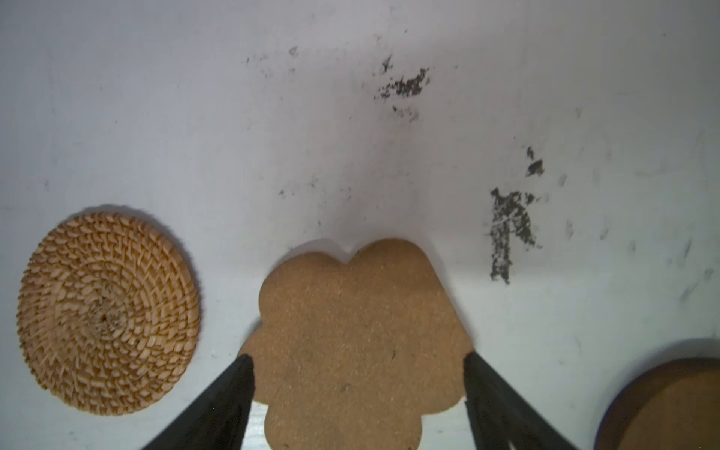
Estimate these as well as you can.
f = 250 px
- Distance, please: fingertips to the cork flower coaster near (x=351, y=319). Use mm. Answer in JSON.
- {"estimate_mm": 40}
